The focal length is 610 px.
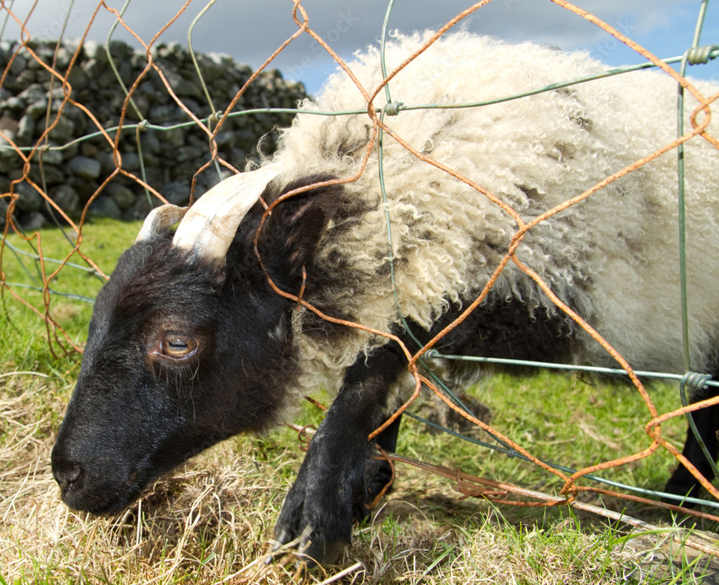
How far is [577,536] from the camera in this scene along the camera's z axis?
65.9 inches

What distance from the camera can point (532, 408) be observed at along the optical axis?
3739 mm

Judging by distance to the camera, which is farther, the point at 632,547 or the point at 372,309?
the point at 372,309

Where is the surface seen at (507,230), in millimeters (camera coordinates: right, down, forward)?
(465, -194, 1914)

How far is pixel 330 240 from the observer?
1951mm

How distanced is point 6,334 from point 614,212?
2.89 meters

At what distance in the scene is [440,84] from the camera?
6.61ft

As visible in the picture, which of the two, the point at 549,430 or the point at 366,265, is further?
the point at 549,430

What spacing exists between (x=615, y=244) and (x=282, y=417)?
124 cm

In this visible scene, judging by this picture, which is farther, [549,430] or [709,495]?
[549,430]

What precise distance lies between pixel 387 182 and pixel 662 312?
42.7 inches

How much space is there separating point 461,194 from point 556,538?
3.40 feet

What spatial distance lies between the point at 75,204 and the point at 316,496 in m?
11.9

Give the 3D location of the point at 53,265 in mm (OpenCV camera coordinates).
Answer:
(-3600, -315, 7158)

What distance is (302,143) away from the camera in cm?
214

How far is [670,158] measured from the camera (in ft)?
6.62

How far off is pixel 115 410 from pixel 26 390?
1265mm

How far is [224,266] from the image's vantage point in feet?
5.88

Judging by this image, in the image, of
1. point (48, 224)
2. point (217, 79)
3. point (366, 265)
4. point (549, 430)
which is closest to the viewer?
point (366, 265)

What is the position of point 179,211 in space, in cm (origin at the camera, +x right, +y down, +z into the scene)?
(-62, -28, 212)

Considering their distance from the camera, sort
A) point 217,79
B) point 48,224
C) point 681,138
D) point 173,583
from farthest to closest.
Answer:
point 217,79 > point 48,224 > point 173,583 > point 681,138

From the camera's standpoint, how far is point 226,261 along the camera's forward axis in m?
1.80

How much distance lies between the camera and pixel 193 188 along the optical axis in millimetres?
2162
